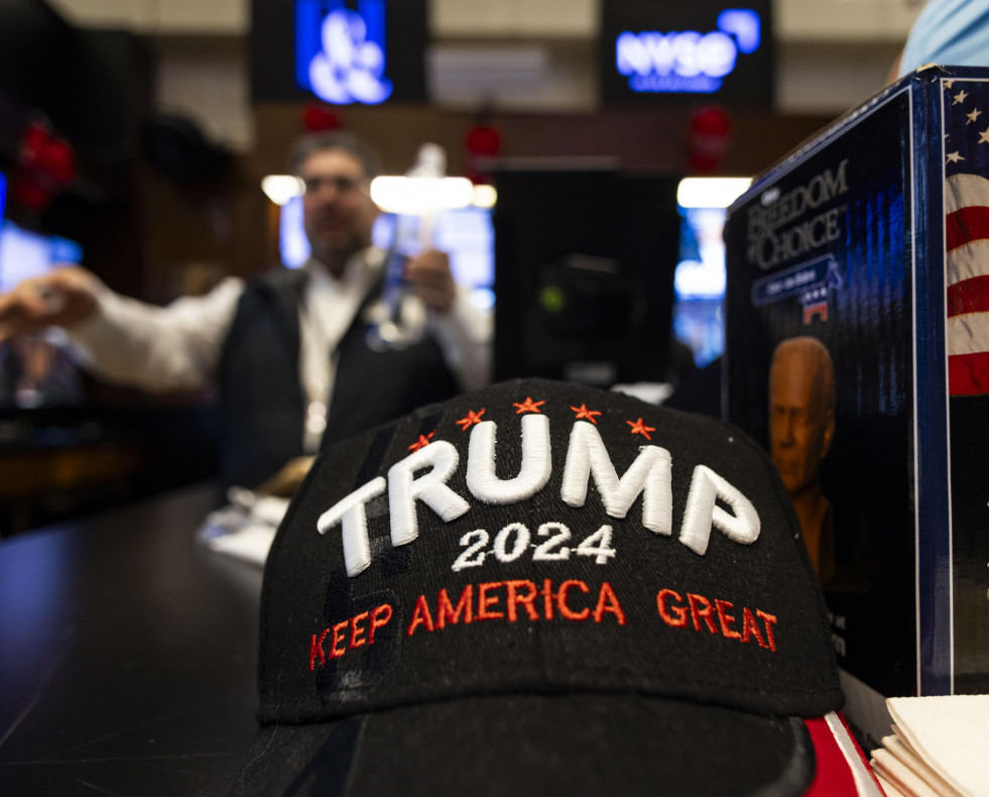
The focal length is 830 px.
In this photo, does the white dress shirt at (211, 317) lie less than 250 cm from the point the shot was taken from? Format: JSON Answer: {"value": true}
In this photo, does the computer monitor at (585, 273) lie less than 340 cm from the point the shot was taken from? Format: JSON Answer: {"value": true}
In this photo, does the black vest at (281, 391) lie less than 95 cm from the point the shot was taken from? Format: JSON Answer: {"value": false}
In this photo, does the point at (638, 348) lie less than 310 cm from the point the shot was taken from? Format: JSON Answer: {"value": true}
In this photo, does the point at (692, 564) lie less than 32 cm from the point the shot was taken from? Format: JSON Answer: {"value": false}
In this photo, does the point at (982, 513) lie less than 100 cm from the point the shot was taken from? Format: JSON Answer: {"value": true}
